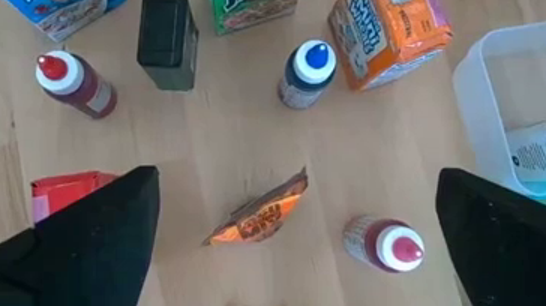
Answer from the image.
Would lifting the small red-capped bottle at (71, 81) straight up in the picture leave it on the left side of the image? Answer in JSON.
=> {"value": "yes"}
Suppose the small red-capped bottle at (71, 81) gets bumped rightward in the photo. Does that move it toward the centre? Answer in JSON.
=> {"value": "yes"}
